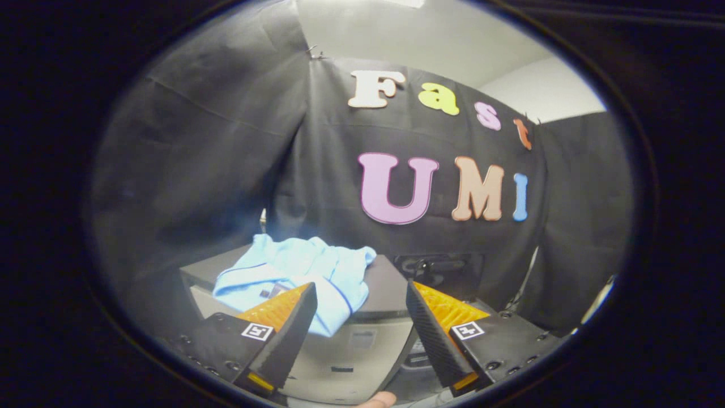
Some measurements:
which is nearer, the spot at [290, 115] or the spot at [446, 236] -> The spot at [290, 115]
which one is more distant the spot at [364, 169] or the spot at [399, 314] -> The spot at [364, 169]
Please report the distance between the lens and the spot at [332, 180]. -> 661mm
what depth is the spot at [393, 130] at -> 667mm
